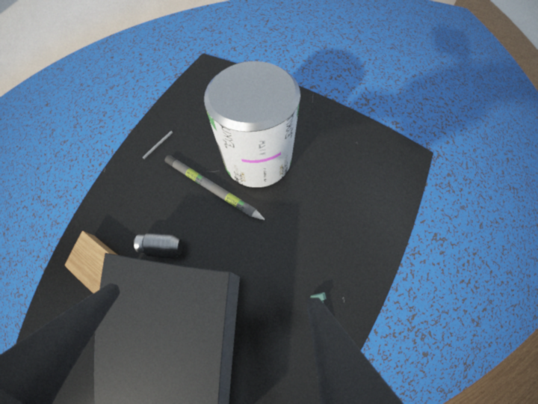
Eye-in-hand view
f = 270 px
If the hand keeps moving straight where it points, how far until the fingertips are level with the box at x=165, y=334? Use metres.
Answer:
0.040 m forward.
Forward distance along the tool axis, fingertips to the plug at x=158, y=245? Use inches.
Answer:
4.6 in in the pointing direction.
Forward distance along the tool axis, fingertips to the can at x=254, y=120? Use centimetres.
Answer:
Looks like 9.5 cm.
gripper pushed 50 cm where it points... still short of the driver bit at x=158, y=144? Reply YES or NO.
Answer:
NO.
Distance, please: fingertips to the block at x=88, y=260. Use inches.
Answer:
approx 7.9 in
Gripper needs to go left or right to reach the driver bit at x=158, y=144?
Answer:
left
